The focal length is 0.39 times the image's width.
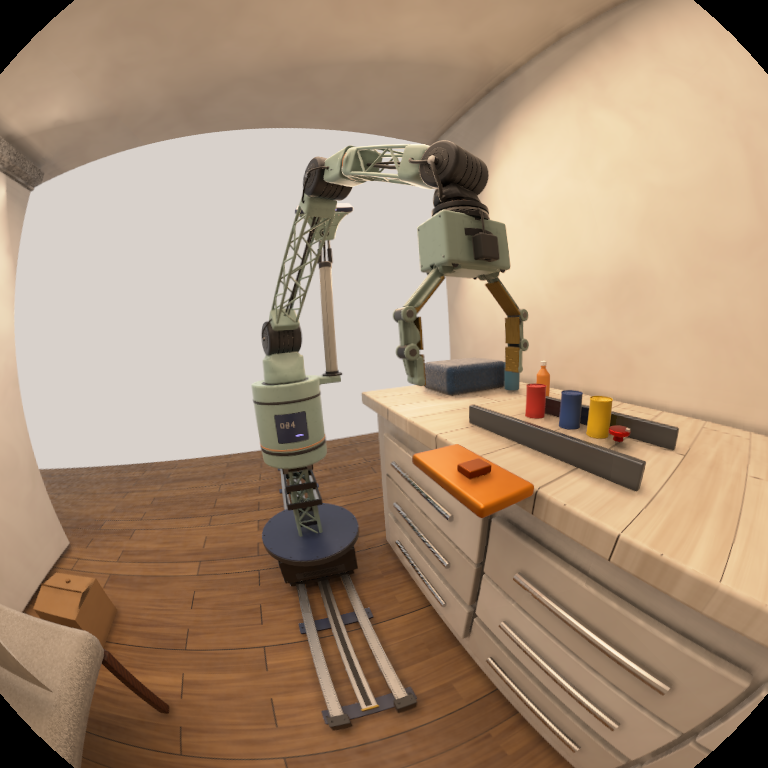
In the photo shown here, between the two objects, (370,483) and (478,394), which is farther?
(370,483)

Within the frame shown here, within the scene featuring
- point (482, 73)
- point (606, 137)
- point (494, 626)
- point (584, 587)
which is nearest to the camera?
point (584, 587)

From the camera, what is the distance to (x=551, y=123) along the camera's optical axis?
2.808ft

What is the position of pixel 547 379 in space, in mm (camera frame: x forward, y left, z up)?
(1024, -628, 17)

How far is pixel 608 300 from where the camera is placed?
35.70 inches

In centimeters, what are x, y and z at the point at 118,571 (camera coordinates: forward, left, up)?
(99.6, 157.3, -111.1)

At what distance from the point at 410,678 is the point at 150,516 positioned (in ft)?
6.904

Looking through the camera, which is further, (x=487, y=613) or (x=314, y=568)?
(x=314, y=568)

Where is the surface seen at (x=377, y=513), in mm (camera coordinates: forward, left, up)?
(1864, 44, -868)

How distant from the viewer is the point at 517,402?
3.430 feet

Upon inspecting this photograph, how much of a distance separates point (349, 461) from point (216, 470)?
1.346 meters

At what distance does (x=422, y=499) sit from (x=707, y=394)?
108.0 centimetres

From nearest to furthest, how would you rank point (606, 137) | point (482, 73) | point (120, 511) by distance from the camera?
point (606, 137) < point (482, 73) < point (120, 511)

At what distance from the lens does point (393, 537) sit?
1.333 m

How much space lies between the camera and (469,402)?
1104mm

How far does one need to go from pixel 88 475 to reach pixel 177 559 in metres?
2.268

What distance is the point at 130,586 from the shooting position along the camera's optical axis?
926 mm

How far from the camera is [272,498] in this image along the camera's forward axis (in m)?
2.067

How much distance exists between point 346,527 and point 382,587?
35.4cm

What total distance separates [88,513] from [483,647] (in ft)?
9.602

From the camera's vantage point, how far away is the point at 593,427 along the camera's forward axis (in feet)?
2.052

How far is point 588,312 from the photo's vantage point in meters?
1.010
